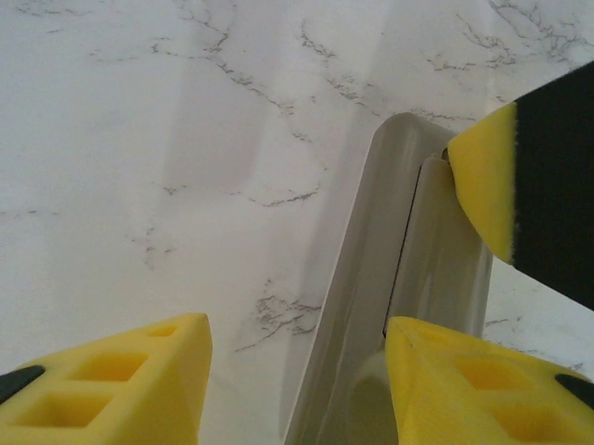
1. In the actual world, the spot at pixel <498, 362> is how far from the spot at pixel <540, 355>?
Approx. 0.085m
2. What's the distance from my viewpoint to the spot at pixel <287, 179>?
Approx. 0.124m
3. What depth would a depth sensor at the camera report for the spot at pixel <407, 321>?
Approx. 0.086m
